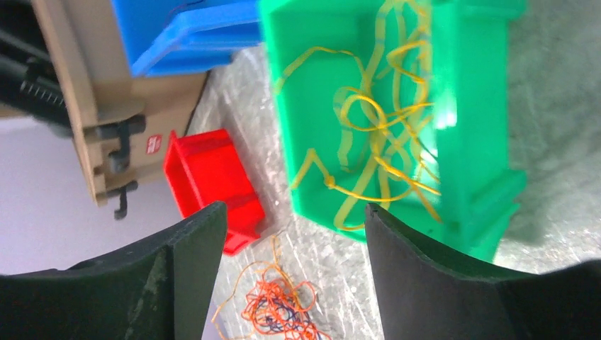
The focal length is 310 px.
Operator: Which vertical edge of the picture, left or right, is furthest from the red bin seen at (205, 173)?
Robot: right
Operator: If the robot shifts sideways to the camera's left, does it go toward or away from the small green plastic bin seen at (480, 185)?
Robot: away from
